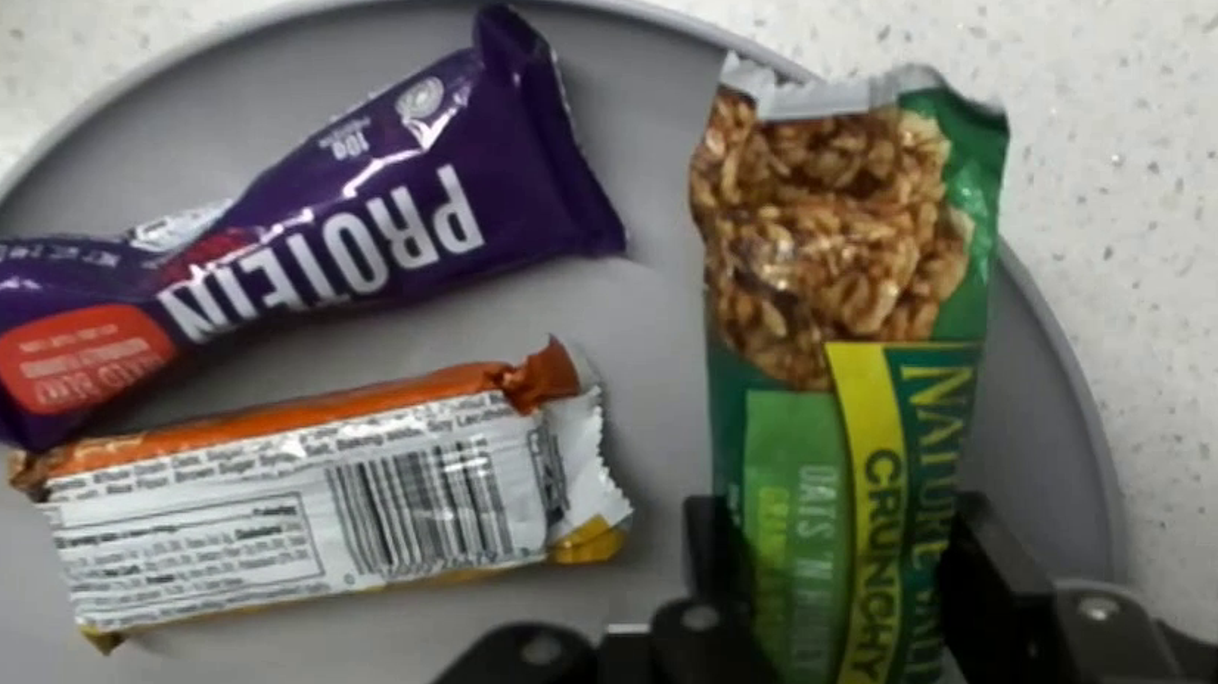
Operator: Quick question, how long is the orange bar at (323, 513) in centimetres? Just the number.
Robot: 11.1
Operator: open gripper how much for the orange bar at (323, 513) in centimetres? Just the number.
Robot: 3.9
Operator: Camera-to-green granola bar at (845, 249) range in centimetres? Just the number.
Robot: 14.2
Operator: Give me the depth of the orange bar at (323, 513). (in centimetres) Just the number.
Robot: 20.7
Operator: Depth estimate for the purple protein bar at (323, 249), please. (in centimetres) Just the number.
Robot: 19.2
